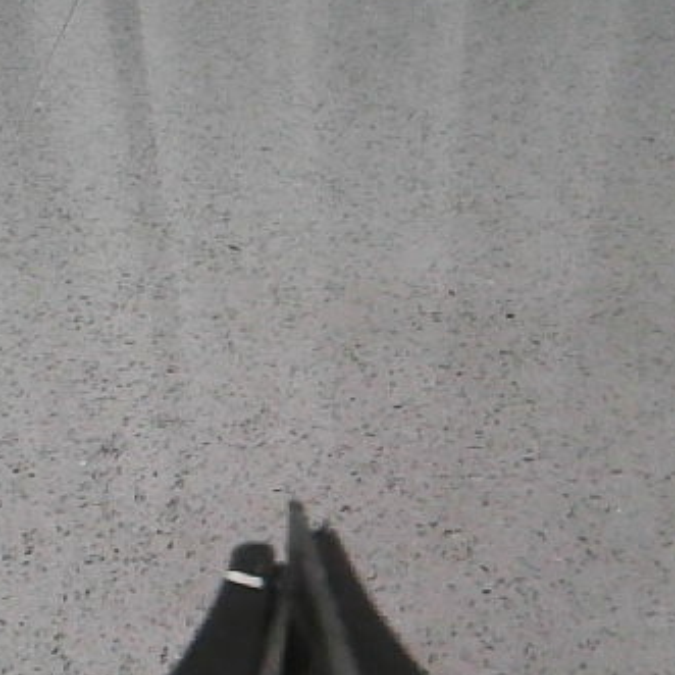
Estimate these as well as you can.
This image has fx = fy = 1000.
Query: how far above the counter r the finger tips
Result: Approx. 14.5cm
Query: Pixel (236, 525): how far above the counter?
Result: Approx. 0.0cm
